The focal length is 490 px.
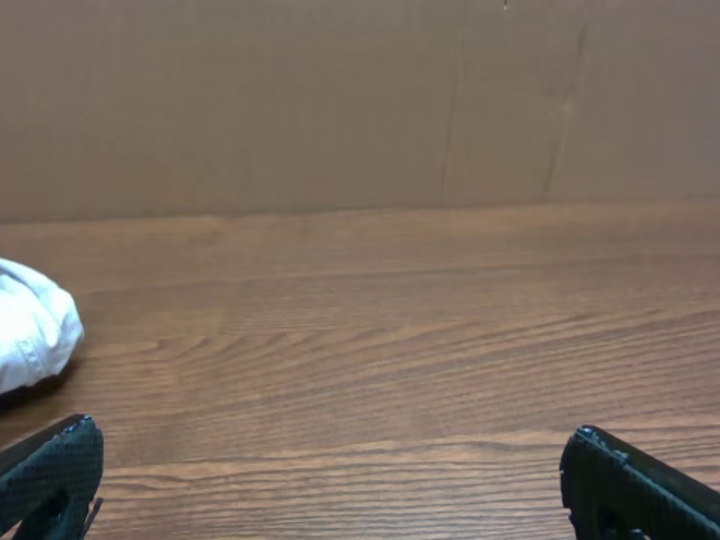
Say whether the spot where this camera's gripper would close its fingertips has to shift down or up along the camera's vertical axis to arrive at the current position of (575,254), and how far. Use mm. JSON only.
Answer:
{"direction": "up", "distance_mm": 51}

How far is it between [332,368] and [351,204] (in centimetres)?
30.5

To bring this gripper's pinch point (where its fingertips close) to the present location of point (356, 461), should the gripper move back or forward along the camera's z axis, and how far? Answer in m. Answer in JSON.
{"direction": "forward", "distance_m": 0.198}

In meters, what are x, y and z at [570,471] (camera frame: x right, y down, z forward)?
(0.041, 0.039, 0.096)

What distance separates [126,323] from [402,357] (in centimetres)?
23.3

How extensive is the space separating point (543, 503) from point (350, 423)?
0.121m

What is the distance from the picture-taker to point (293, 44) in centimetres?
51.9

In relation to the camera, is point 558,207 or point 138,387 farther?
point 558,207

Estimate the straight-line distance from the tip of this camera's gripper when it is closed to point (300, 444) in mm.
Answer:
222

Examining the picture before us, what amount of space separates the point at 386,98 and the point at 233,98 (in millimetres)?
174

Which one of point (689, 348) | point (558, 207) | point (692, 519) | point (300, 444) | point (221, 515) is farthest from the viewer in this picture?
point (558, 207)

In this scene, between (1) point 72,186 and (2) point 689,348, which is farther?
(1) point 72,186

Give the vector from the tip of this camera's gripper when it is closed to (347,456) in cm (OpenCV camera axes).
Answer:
(-0.2, 8.0, 20.1)

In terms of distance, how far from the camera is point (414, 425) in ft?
1.049

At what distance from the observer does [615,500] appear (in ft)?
0.265

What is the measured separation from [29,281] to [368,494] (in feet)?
0.933

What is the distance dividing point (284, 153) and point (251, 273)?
174 mm

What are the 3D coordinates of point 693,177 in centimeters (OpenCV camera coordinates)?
(46.0, -12.7, 69.0)

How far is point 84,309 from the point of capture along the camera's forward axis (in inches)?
16.37

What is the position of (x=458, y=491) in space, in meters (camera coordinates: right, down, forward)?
(0.055, 0.126, 0.278)

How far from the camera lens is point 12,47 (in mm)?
477

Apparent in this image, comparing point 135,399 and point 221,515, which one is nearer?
point 221,515

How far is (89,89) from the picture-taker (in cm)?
50.8

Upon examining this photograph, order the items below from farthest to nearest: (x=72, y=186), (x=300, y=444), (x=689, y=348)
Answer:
(x=72, y=186) > (x=689, y=348) > (x=300, y=444)

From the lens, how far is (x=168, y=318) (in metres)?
0.410

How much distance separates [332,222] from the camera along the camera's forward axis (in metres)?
0.591

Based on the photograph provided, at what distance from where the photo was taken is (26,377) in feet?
0.912
